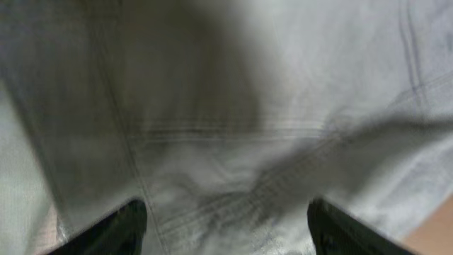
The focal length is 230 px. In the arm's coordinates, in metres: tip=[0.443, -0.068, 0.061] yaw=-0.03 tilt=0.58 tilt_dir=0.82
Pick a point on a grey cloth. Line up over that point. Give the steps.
Grey cloth: pixel (224, 108)
Spot straight below the gripper: (187, 173)
Offset right in the picture ≈ 0.026 m
Offset up in the picture ≈ 0.045 m
Picture right, in the arm's axes = (cos(yaw), sin(yaw)) = (cos(-0.03), sin(-0.03)) = (1.000, -0.030)
Picture up, in the arm's axes = (-sin(yaw), cos(yaw)) = (0.030, 1.000)
Move = offset right * picture right + offset up * picture up = 0.026 * (1.000, -0.030) + 0.045 * (0.030, 1.000) = (0.027, 0.044) m
Target = tip + move = (0.443, -0.068) + (0.027, 0.044) = (0.470, -0.024) m
Length of the move = sqrt(0.027^2 + 0.044^2) = 0.052 m
Lined up already (within 0.02 m)? 0.052 >= 0.02, so no
